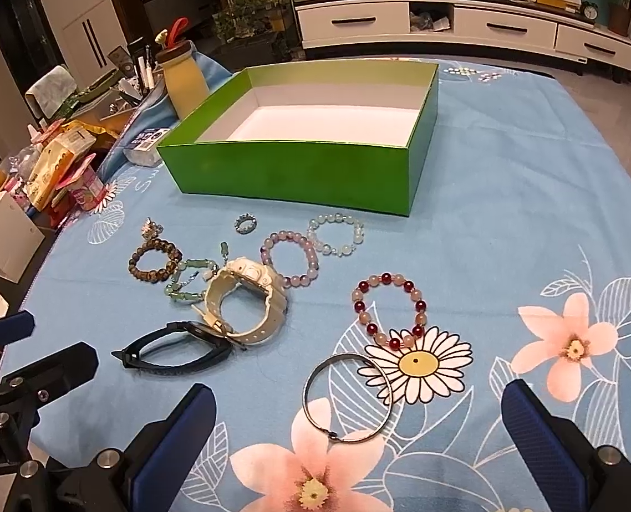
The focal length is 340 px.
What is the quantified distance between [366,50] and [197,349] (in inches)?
77.21

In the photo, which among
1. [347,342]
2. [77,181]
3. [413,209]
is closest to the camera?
[347,342]

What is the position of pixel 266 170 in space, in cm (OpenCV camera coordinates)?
(-4.7, -8.0, 31.4)

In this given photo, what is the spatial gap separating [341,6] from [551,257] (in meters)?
1.821

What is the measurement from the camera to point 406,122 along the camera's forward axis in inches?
15.40

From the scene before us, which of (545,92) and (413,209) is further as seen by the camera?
(545,92)

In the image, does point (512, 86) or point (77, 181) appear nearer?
point (77, 181)

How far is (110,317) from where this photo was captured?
0.979 ft

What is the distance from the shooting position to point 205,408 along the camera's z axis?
0.333ft

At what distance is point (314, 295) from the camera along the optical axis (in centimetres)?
26.5

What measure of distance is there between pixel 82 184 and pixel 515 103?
2.105 ft

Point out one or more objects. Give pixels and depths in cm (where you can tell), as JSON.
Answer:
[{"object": "bracelets", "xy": [390, 309]}, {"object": "green box", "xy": [300, 169], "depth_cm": 29.8}, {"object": "bench", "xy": [532, 192], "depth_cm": 28.7}]

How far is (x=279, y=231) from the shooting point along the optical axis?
316mm

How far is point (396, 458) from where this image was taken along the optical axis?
6.97 inches

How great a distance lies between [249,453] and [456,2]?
6.581ft

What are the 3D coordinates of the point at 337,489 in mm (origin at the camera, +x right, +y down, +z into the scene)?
(9, 141, 172)

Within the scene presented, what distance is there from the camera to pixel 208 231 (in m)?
0.339

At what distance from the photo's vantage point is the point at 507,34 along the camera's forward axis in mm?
1362
